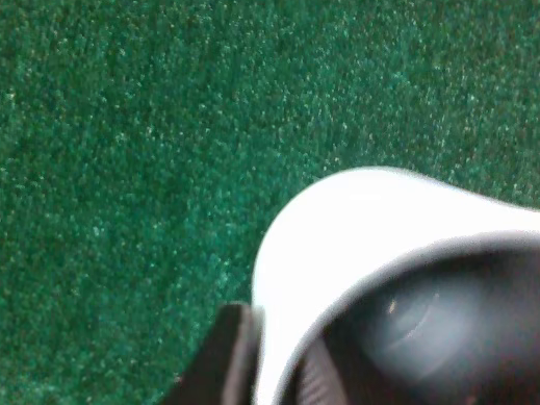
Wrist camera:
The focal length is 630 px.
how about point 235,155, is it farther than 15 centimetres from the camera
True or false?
True
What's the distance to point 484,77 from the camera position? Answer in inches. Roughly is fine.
That's 8 inches.
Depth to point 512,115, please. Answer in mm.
The depth is 204 millimetres.
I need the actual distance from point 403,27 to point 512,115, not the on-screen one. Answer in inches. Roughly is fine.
Just about 2 inches.
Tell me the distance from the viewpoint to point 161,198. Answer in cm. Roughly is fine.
The depth is 20 centimetres.
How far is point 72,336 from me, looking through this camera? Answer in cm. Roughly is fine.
Approximately 20 centimetres.
